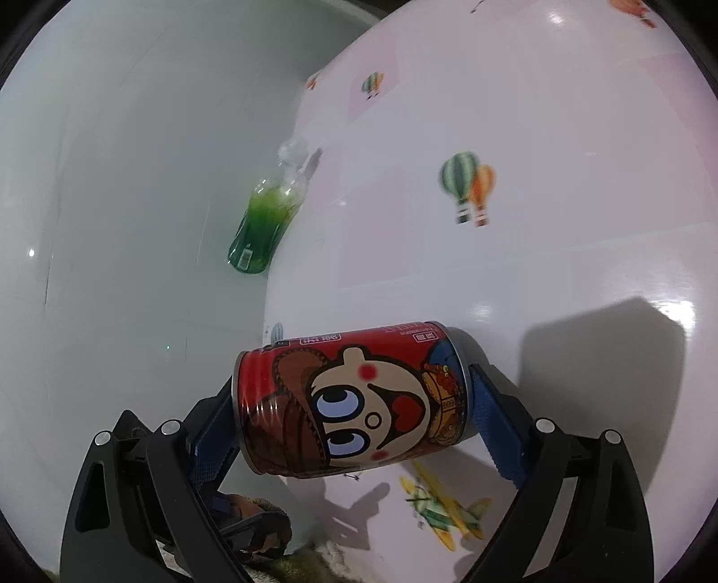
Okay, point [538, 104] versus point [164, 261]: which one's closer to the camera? point [538, 104]
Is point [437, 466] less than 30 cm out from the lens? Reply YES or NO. YES.
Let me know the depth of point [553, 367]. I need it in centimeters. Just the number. 9.4
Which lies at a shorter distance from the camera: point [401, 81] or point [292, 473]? point [292, 473]
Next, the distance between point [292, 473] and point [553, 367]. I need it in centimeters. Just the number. 11.6
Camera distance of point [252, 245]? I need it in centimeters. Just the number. 38.3
